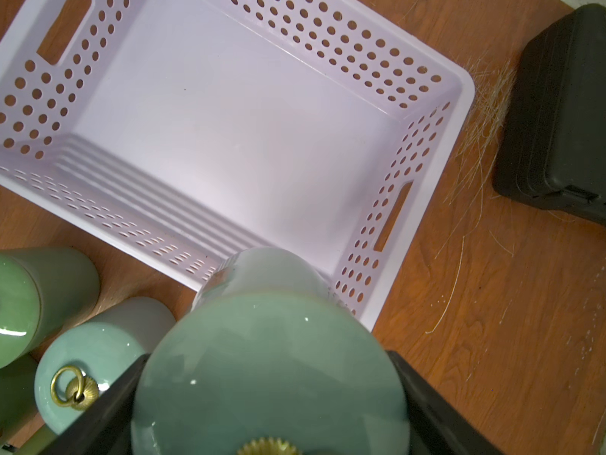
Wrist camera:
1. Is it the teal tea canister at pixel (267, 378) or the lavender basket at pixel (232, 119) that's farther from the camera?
the lavender basket
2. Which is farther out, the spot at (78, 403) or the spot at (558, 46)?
the spot at (558, 46)
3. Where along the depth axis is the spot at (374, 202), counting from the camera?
roughly 28.6 cm
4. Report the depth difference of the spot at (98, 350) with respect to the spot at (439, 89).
roughly -9.3 cm
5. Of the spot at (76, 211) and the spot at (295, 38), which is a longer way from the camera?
the spot at (295, 38)
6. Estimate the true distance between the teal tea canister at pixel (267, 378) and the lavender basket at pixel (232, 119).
roughly 25.9 cm
